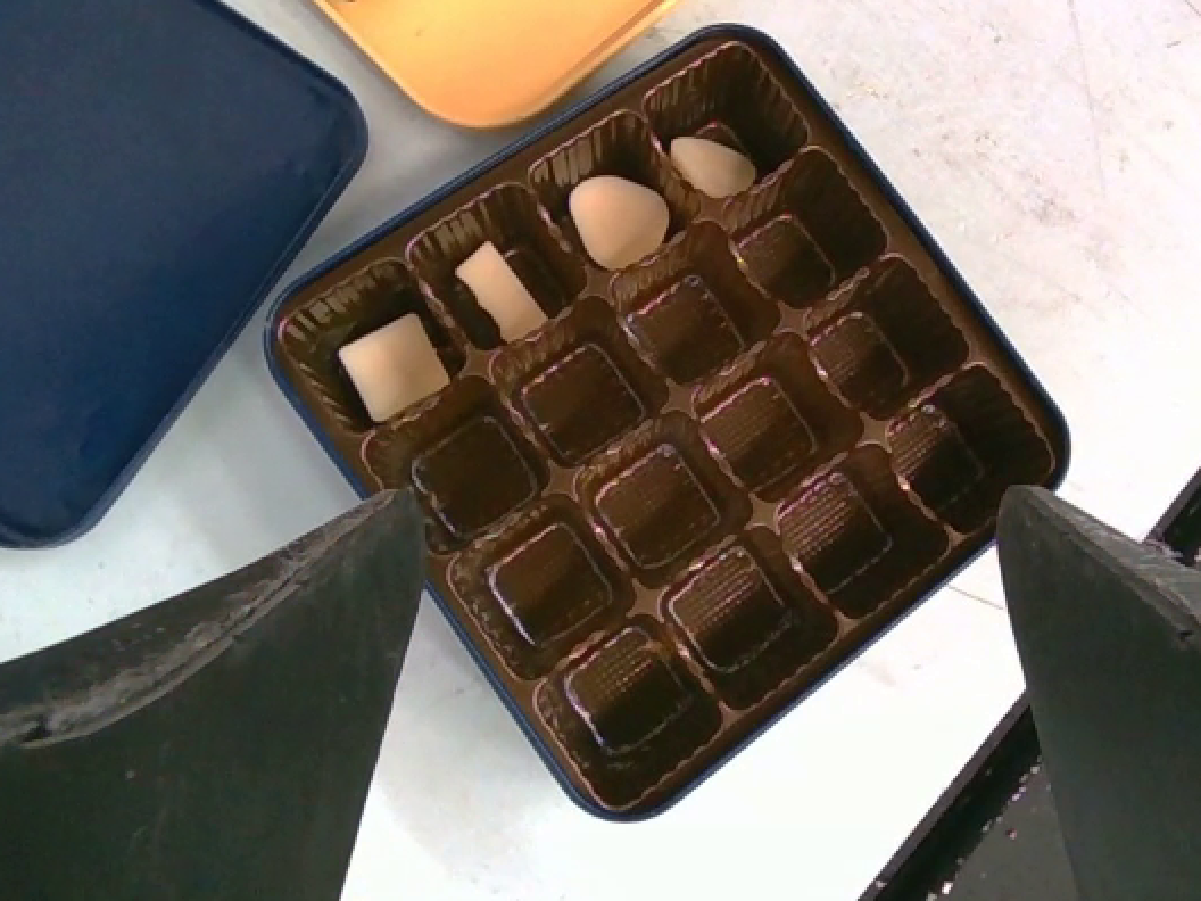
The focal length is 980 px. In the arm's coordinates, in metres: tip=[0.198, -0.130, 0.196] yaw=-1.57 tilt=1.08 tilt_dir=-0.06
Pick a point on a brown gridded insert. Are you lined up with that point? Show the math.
Brown gridded insert: at (713, 467)
Where the gripper would land if it went straight down: (657, 544)
Error right in the image ≈ 0.016 m
Error up in the image ≈ 0.023 m
Image right, in the arm's axes = (cos(yaw), sin(yaw)) = (cos(-1.57), sin(-1.57)) = (0.001, -1.000)
Image up, in the arm's axes = (-sin(yaw), cos(yaw)) = (1.000, 0.001)
Move = error right · image right + error up · image up = 0.016 · (0.001, -1.000) + 0.023 · (1.000, 0.001) = (0.023, -0.016) m
Target = tip + move = (0.198, -0.130) + (0.023, -0.016) = (0.221, -0.146) m
Distance to move = √(0.023² + (-0.016)²) = 0.028 m
Lined up (within 0.02 m)? 0.028 ≥ 0.02, so no
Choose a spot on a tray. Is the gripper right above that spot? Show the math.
Tray: at (55, 158)
Where the gripper would land if it went straight down: (657, 544)
Error right in the image ≈ -0.207 m
Error up in the image ≈ 0.131 m
Image right, in the arm's axes = (cos(yaw), sin(yaw)) = (cos(-1.57), sin(-1.57)) = (0.001, -1.000)
Image up, in the arm's axes = (-sin(yaw), cos(yaw)) = (1.000, 0.001)
Move = error right · image right + error up · image up = -0.207 · (0.001, -1.000) + 0.131 · (1.000, 0.001) = (0.131, 0.207) m
Target = tip + move = (0.198, -0.130) + (0.131, 0.207) = (0.329, 0.077) m
Distance to move = √(0.131² + 0.207²) = 0.245 m
Lined up (within 0.02 m)? 0.245 ≥ 0.02, so no
